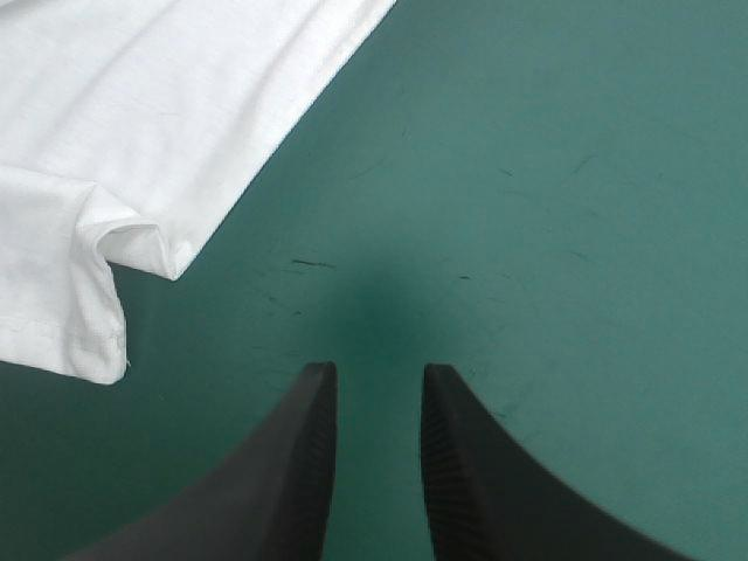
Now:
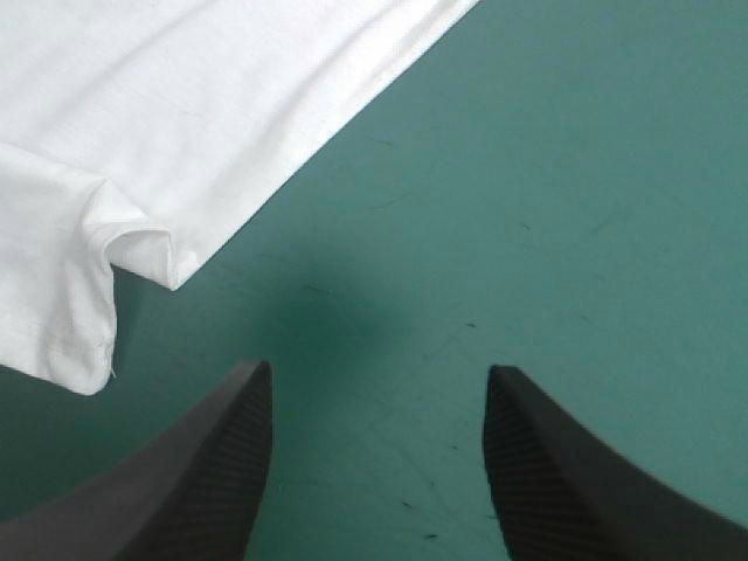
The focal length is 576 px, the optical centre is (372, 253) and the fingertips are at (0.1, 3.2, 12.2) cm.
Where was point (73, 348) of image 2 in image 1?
[89, 343]
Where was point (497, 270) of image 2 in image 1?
[483, 220]
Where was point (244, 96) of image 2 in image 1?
[215, 89]
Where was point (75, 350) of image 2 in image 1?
[91, 344]
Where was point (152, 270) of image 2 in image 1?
[150, 263]
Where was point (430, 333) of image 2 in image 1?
[424, 290]
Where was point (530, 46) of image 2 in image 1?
out of view
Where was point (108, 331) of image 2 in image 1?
[116, 323]
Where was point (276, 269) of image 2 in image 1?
[267, 248]
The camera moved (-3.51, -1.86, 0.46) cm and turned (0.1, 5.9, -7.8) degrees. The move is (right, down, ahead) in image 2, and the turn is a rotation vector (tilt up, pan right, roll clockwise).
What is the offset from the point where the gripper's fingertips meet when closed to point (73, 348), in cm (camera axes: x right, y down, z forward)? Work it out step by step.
Same point in image 1: (89, 343)
Lens distortion: small
With the camera's turn undone = (89, 343) rotated by (-0.1, -5.9, 7.8) degrees = (1, 304)
Disparity in x = 1 - 73 = -72 px
Pixels from centre = 1 - 372 = -371 px
Depth = (focal length × move right - pixels from centre × move ahead) / disparity = (576 × (-3.51) - (-371) × 0.46) / (-72) = (-2021.76 - (-170.66)) / (-72) = -1851.1 / (-72) = 25.7 cm
Right of the camera = (x - centre x) × depth / focal length = (73 - 372) × 25.7 / 576 = -13.3 cm
Down from the camera = (y - centre y) × depth / focal length = (348 - 253) × 25.7 / 576 = 4.2 cm
From the fingertips = (right, down, depth) - fingertips = (-13.3, 4.2, 25.7) - (0.1, 3.2, 12.2) = (-13.4, 1.0, 13.5) cm
Would closing now pinch that exact spot? no
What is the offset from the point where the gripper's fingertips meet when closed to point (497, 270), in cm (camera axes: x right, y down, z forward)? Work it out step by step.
Same point in image 1: (483, 220)
Lens distortion: small
With the camera's turn undone = (483, 220) rotated by (-0.1, -5.9, 7.8) degrees = (426, 233)
Disparity in x = 426 - 497 = -71 px
Pixels from centre = 426 - 372 = 54 px
Depth = (focal length × move right - pixels from centre × move ahead) / disparity = (576 × (-3.51) - 54 × 0.46) / (-71) = (-2021.76 - 24.84) / (-71) = -2046.6 / (-71) = 28.8 cm
Right of the camera = (x - centre x) × depth / focal length = (497 - 372) × 28.8 / 576 = 6.2 cm
Down from the camera = (y - centre y) × depth / focal length = (270 - 253) × 28.8 / 576 = 0.9 cm
From the fingertips = (right, down, depth) - fingertips = (6.2, 0.9, 28.8) - (0.1, 3.2, 12.2) = (6.1, -2.3, 16.6) cm
Would closing now pinch that exact spot? no
